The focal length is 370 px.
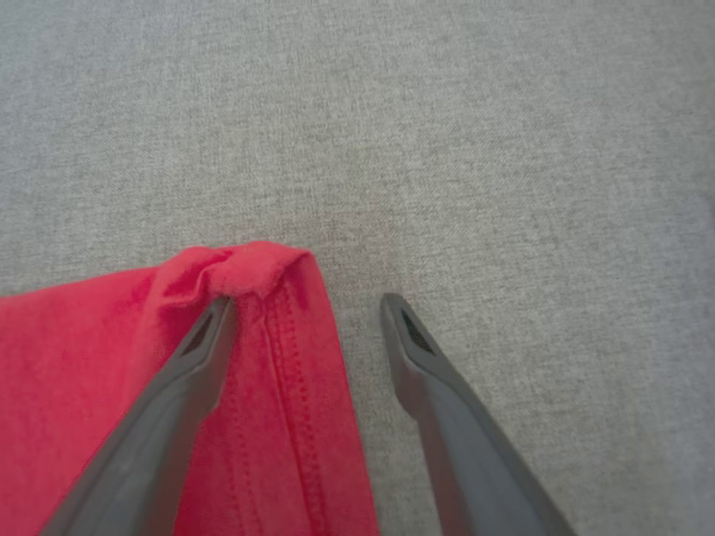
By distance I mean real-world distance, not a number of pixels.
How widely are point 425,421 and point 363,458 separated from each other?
0.027 metres

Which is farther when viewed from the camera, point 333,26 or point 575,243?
point 333,26

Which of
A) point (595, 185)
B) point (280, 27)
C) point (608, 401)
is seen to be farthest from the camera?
point (280, 27)

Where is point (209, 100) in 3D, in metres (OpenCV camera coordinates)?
(-0.052, -0.059, 0.126)

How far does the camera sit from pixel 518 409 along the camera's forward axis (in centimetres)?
9.6

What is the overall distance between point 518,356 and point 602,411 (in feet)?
0.084

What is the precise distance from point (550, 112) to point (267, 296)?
0.360 ft

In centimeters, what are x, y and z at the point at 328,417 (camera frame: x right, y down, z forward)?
(-0.8, 4.0, 9.5)

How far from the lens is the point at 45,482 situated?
84 millimetres

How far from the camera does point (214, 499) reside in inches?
3.42

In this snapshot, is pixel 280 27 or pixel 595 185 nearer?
pixel 595 185

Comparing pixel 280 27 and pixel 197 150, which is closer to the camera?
pixel 197 150

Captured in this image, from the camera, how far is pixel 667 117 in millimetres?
131

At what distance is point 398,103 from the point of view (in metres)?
0.128

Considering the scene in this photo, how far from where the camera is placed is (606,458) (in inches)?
3.71

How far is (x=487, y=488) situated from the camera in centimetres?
5.8

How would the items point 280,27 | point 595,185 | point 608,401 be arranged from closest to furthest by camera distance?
point 608,401, point 595,185, point 280,27

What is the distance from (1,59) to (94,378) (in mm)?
144

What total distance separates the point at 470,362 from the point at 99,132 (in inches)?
5.59

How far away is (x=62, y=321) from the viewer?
0.321ft

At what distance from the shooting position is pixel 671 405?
100mm

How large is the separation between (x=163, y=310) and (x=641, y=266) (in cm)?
13.9

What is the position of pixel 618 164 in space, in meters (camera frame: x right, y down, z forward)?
(0.082, -0.032, 0.123)
